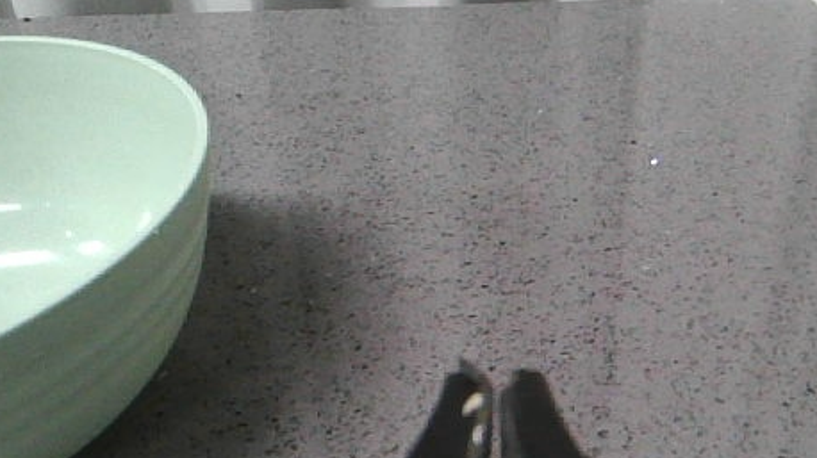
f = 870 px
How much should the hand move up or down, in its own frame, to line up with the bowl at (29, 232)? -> 2.7 inches down
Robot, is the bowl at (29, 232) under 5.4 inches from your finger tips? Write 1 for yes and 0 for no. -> 0
